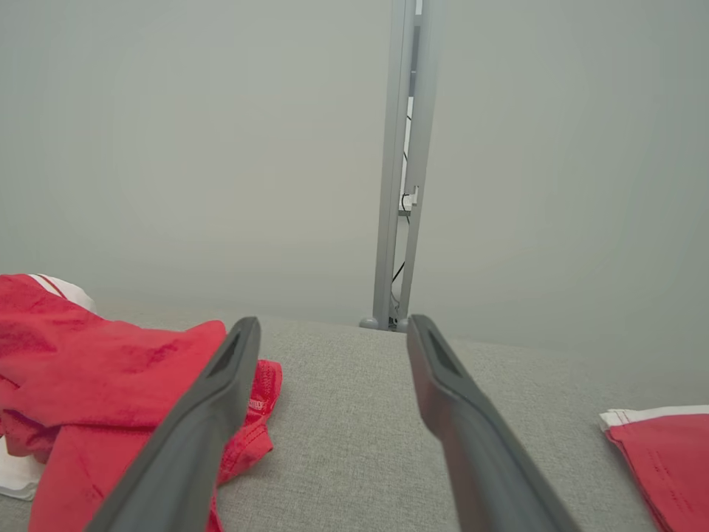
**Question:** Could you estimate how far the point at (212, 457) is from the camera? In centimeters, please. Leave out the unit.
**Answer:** 6.8

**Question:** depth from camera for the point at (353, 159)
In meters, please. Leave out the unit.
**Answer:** 0.643

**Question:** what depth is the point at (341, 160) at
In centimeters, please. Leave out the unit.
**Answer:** 64.6

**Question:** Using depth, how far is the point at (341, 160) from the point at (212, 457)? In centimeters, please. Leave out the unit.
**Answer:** 61.8

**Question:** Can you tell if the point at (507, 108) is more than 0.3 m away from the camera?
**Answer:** yes

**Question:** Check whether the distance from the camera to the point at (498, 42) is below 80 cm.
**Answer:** yes

